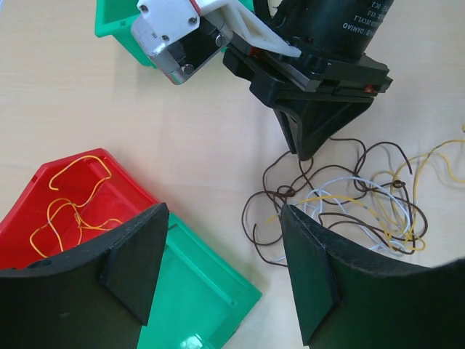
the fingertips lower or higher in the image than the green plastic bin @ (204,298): higher
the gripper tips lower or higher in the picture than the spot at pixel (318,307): higher
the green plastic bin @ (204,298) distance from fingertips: 17.4 centimetres
